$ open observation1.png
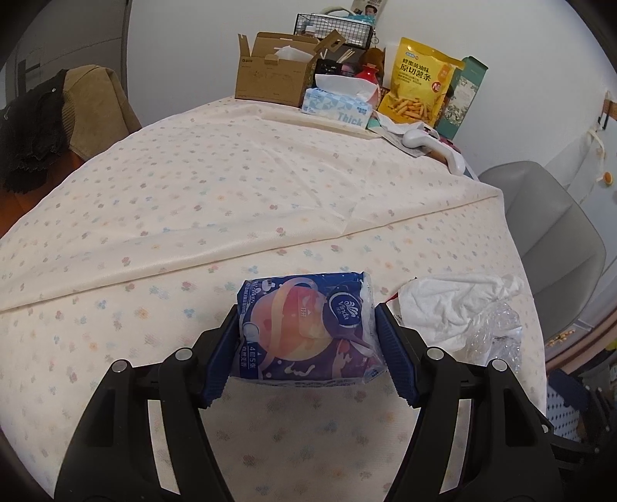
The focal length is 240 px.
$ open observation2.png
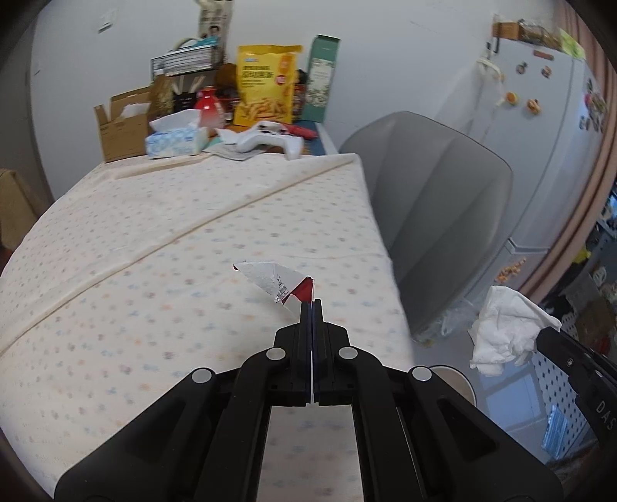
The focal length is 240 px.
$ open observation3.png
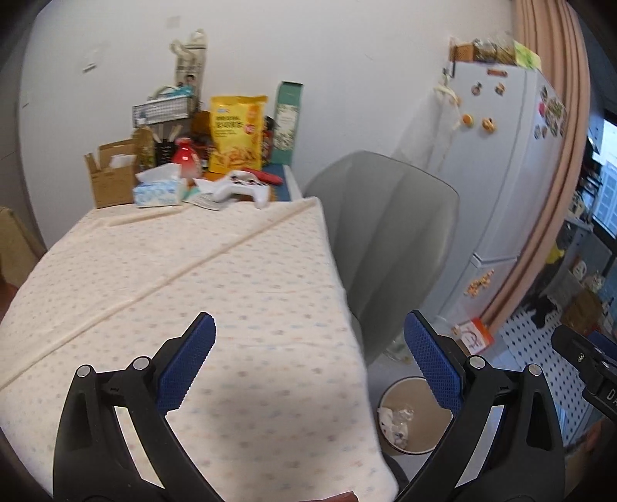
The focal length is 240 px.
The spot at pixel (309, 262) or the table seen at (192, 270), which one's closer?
the table seen at (192, 270)
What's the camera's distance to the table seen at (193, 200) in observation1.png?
211 millimeters
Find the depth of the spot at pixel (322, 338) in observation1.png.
96 millimeters
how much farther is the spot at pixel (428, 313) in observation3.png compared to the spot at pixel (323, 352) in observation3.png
854 millimeters
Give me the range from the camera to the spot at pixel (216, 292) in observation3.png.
342 millimeters
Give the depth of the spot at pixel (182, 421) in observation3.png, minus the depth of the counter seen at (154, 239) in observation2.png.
-84 millimeters
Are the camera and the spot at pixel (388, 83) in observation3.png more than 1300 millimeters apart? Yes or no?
no
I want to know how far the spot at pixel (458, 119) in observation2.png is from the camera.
819 millimeters
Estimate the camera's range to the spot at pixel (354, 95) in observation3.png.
896 millimeters
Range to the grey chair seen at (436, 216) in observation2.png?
497 millimeters
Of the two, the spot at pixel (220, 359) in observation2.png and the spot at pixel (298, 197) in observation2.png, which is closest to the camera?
the spot at pixel (220, 359) in observation2.png
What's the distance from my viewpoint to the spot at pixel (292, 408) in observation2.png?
160 millimeters
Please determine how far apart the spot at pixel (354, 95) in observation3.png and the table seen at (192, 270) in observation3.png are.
977 millimeters
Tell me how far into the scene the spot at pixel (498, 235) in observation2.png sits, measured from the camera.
346 millimeters
